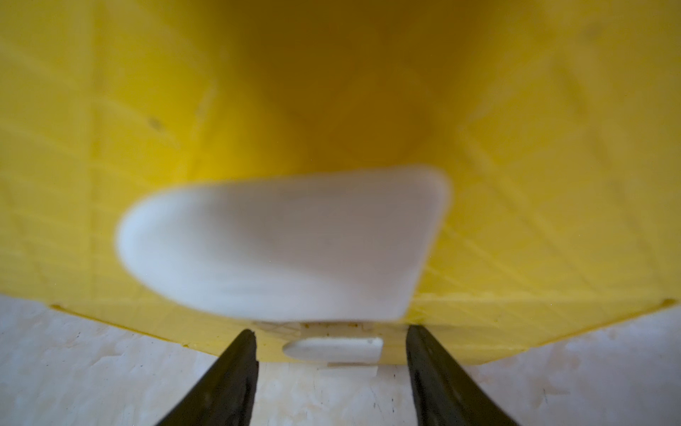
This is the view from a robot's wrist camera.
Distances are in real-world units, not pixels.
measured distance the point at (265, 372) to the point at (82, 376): 16.2cm
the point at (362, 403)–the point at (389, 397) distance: 2.0cm
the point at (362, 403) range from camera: 17.2cm
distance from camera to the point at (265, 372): 19.0cm
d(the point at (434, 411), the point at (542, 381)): 15.8cm
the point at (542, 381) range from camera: 16.8cm
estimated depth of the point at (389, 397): 17.3cm
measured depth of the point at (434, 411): 7.6cm
